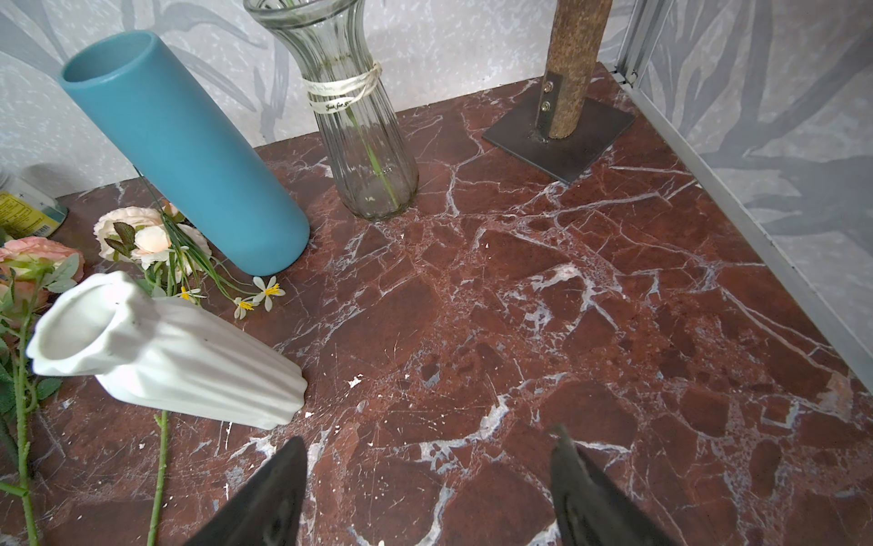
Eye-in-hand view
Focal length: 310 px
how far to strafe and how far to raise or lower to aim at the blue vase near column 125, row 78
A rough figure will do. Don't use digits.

Left eight inches; up four inches

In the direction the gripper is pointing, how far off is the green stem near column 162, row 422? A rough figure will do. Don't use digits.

Six inches

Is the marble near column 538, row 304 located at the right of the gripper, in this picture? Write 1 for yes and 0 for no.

1

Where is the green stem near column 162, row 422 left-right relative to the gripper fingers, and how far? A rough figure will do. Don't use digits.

Left ten inches

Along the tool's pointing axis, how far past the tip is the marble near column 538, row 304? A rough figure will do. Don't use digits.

Eight inches

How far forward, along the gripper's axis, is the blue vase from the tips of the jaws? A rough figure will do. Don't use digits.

Seven inches

